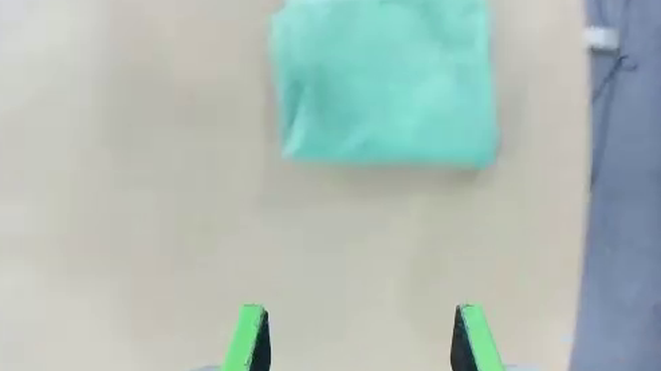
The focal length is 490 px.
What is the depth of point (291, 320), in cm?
41.2
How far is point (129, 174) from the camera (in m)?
0.424
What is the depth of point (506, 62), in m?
0.402
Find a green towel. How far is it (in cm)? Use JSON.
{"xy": [380, 54], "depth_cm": 38.7}
